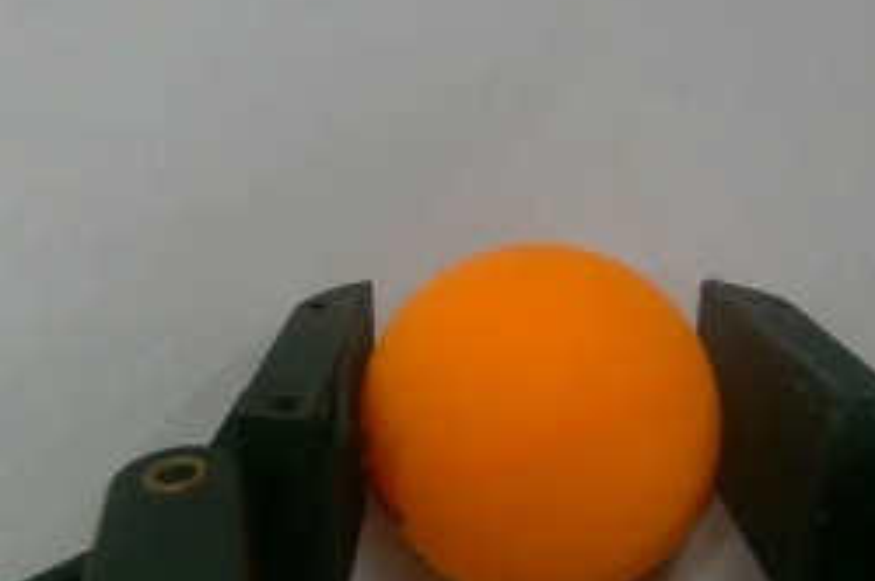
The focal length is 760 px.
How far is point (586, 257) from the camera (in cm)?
8.8
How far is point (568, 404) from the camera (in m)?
0.077
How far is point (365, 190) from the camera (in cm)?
12.8
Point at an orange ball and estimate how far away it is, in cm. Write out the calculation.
Position in the image: (540, 425)
Edges: (365, 427), (719, 427)
Span in the image = 719 - 365 = 354 px
Actual span ~ 3.8 cm
Depth = focal length * actual span / span in the image = 760 * 3.8 / 354 = 8.2 cm
